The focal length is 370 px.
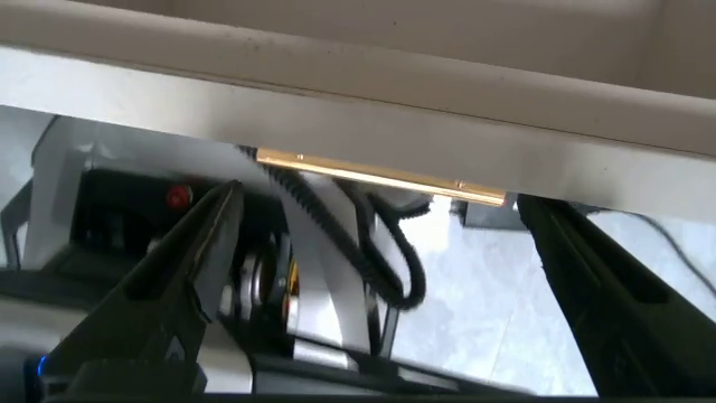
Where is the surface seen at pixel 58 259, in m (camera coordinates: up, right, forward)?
(-0.059, -0.297, 0.361)

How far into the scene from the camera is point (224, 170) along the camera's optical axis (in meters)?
0.449

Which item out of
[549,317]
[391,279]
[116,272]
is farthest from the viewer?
[549,317]

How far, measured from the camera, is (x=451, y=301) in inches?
31.37

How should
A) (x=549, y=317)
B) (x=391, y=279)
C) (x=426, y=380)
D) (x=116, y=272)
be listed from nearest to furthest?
1. (x=426, y=380)
2. (x=116, y=272)
3. (x=391, y=279)
4. (x=549, y=317)

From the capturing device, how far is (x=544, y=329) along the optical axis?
799 millimetres

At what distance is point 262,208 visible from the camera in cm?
49.8

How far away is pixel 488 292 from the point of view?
77.9cm

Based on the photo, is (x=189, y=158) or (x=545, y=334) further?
(x=545, y=334)

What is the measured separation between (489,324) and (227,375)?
27.40 inches

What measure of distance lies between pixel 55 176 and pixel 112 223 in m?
0.089

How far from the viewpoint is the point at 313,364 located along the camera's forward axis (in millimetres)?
257

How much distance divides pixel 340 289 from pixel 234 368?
9.98 inches

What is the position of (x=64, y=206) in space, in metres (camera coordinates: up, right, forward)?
(-0.009, -0.378, 0.469)

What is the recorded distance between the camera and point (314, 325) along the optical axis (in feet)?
1.686

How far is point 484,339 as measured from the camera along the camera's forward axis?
2.715 ft

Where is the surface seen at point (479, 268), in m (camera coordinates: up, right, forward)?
(-0.142, 0.255, 0.757)

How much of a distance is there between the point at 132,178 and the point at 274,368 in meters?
0.336

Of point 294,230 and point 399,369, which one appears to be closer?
point 399,369

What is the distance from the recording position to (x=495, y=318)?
80.3 cm

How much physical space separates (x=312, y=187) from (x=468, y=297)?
0.514 m

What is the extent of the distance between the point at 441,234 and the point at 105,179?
0.570m

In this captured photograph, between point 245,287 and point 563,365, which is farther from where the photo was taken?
point 563,365
